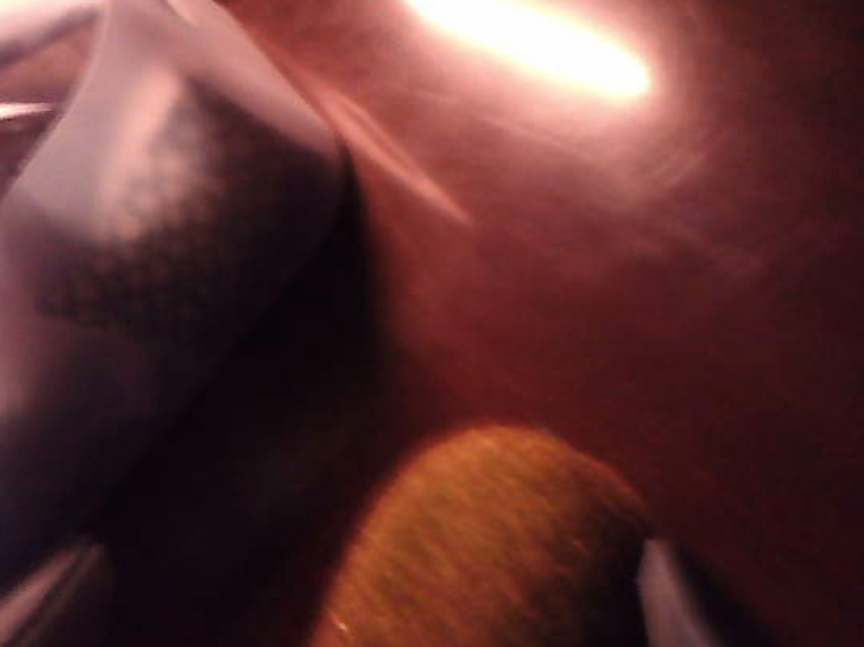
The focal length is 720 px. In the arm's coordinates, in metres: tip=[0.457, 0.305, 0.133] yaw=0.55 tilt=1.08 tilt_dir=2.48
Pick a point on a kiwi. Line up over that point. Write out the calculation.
Kiwi: at (481, 538)
Where the gripper would land: (468, 555)
Error right in the image ≈ 0.002 m
Error up in the image ≈ 0.003 m
Image right, in the arm's axes = (cos(yaw), sin(yaw)) = (cos(0.55), sin(0.55)) = (0.853, 0.523)
Image up, in the arm's axes = (-sin(yaw), cos(yaw)) = (-0.523, 0.853)
Move = error right * image right + error up * image up = 0.002 * (0.853, 0.523) + 0.003 * (-0.523, 0.853) = (0.000, 0.004) m
Goal = tip + move = (0.457, 0.305) + (0.000, 0.004) = (0.457, 0.309) m
Distance to move = sqrt(0.000^2 + 0.004^2) = 0.004 m
Lined up to begin with (within 0.02 m)? 0.004 < 0.02, so yes
